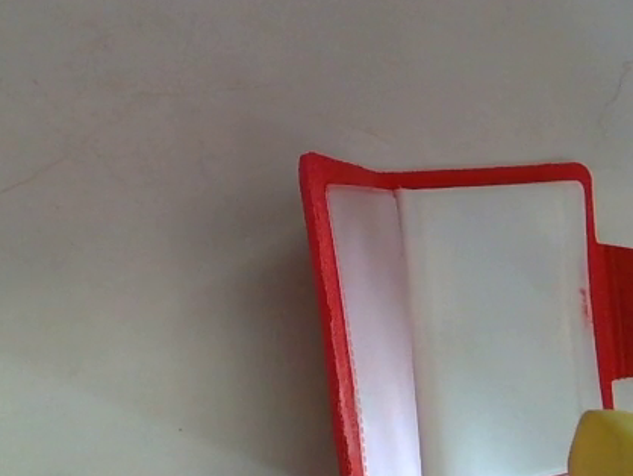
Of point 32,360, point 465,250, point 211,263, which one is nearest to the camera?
point 32,360

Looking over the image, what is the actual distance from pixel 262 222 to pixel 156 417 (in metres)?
0.060

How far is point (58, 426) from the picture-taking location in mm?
143

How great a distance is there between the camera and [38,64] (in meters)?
0.143

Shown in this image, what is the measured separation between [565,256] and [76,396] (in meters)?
0.169

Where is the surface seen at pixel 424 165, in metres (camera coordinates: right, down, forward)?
(0.034, -0.023, 0.195)

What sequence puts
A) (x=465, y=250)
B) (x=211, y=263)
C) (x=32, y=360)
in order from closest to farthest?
1. (x=32, y=360)
2. (x=211, y=263)
3. (x=465, y=250)

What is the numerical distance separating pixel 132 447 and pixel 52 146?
0.080 metres

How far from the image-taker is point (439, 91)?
7.81 inches

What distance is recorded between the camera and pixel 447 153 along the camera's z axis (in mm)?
199

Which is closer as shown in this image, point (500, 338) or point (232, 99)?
point (232, 99)

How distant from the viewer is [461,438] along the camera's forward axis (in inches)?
7.76

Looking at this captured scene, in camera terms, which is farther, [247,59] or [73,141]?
[247,59]

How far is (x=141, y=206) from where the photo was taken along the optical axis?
0.154 meters

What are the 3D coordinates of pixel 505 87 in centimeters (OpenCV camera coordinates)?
(6.5, -5.2, 21.1)

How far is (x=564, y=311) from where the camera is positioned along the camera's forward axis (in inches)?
8.62

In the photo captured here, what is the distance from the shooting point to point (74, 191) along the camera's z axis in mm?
147

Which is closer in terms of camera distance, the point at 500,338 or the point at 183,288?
the point at 183,288

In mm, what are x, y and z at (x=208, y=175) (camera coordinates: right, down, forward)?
(-30, -17, 162)

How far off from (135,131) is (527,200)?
0.135m

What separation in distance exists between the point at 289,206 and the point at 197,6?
2.44 inches

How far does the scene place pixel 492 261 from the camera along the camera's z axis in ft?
0.674

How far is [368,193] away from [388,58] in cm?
5.8
